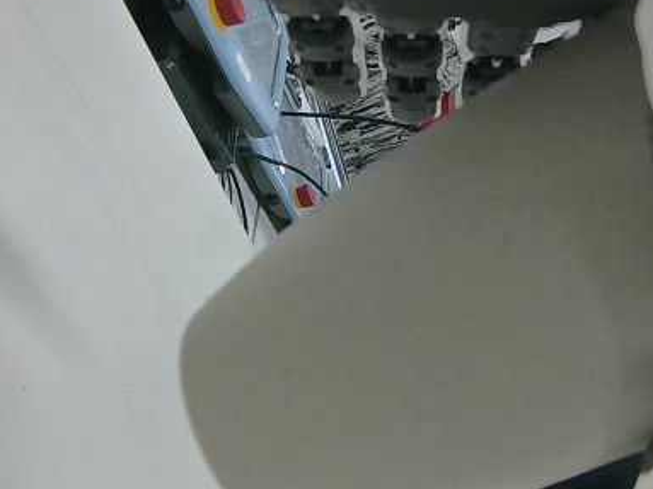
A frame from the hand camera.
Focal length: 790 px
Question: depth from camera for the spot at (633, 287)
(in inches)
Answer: 4 inches

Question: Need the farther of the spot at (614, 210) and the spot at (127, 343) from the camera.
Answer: The spot at (127, 343)

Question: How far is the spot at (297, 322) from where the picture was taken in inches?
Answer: 5 inches

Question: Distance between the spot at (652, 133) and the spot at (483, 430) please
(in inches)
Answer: 2 inches

